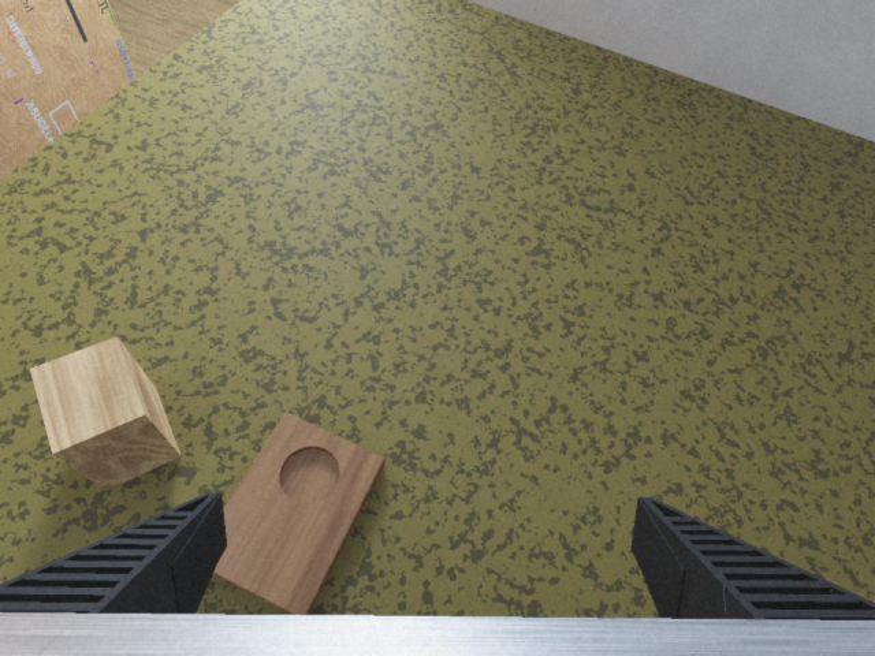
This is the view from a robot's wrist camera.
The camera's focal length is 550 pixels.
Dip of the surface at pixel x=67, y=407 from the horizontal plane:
0 deg
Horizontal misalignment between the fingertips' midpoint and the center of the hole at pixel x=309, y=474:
0.053 meters
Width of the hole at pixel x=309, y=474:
0.024 meters
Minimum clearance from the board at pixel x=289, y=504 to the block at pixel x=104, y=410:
0.030 meters
